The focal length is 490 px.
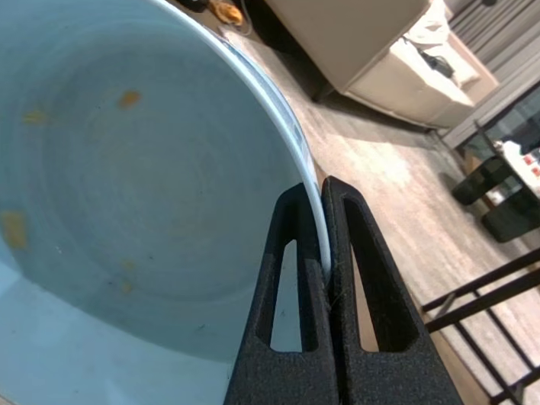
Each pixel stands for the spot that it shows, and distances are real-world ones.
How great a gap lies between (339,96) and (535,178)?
109.5 centimetres

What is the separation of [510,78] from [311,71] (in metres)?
2.498

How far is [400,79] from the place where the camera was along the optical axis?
2314mm

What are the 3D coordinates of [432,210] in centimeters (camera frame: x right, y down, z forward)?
(79.3, 4.3, 237.7)

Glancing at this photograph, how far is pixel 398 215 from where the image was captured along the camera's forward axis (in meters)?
1.994

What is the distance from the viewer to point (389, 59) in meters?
2.082

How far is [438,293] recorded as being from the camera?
5.770 ft

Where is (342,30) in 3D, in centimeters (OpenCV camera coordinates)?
(29.7, -70.4, 203.1)

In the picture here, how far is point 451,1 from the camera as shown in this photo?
13.018 feet

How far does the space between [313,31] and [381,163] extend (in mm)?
657

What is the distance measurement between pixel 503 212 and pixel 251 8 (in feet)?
5.912

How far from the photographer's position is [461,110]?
10.606 feet

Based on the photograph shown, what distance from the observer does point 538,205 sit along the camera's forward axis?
2724 mm

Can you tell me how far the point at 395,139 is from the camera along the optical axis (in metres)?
2.742

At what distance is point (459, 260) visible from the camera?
217.4cm

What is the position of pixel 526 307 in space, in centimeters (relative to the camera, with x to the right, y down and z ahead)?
(131.2, 53.9, 246.2)

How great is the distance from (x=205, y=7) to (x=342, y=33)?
574mm
